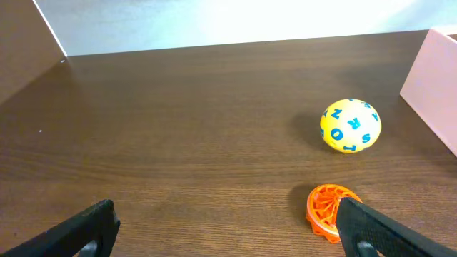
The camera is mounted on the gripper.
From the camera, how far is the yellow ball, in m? Approximately 0.254 m
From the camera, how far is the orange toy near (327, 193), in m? Approximately 0.227 m
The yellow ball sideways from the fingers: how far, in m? Right by 0.133 m
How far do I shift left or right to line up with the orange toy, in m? Right by 0.096 m
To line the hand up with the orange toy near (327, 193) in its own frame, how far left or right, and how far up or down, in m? Right by 0.096 m, down by 0.085 m
